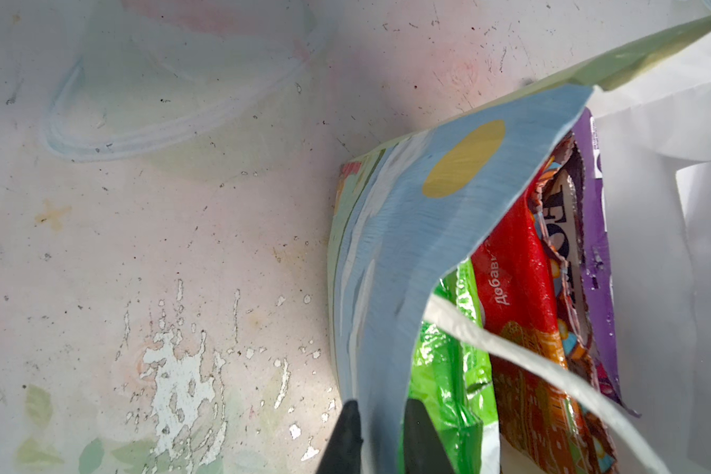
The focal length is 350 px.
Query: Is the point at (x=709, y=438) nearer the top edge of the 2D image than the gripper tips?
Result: no
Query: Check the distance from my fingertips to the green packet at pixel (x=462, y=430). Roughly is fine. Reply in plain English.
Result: roughly 7 cm
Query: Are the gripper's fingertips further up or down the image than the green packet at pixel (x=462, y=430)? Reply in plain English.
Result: The gripper's fingertips are further up in the image.
